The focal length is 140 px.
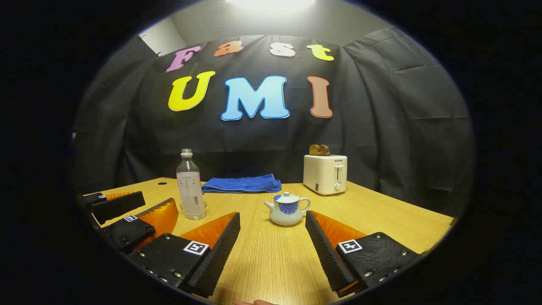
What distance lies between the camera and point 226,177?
2.243 feet

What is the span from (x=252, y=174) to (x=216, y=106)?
45.6cm

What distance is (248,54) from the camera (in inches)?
25.97

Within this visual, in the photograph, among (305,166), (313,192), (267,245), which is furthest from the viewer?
(305,166)

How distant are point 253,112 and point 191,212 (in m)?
0.58

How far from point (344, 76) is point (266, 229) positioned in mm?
1071

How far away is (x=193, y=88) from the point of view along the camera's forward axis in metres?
0.62

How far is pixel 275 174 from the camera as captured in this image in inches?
27.41

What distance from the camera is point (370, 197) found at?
392 millimetres

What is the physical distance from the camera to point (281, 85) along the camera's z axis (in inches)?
26.42

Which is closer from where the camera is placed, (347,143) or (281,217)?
(281,217)

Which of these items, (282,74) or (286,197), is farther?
(282,74)

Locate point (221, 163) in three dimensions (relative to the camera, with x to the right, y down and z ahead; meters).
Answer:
(-0.262, 0.044, 0.673)

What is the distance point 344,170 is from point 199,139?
711 millimetres

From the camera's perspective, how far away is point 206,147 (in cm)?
65.7

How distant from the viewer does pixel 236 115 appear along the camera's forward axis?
65.4 centimetres

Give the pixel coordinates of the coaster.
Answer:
[204,205]

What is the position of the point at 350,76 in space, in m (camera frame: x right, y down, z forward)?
(0.559, -0.636, 0.676)
